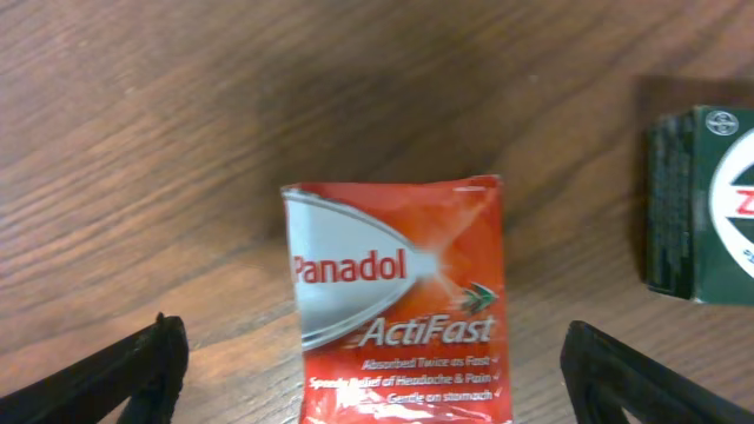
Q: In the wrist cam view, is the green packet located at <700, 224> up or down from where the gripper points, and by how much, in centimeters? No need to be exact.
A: up by 2 cm
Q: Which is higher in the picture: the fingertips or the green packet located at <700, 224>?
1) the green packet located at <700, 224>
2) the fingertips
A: 1) the green packet located at <700, 224>
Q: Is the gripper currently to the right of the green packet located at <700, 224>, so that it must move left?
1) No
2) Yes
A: 1) No
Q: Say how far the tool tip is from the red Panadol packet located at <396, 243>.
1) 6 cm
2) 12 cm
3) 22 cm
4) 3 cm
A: 4) 3 cm
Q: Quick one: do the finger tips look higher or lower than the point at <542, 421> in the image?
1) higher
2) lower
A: 1) higher
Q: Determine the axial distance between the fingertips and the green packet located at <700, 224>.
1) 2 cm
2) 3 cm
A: 2) 3 cm
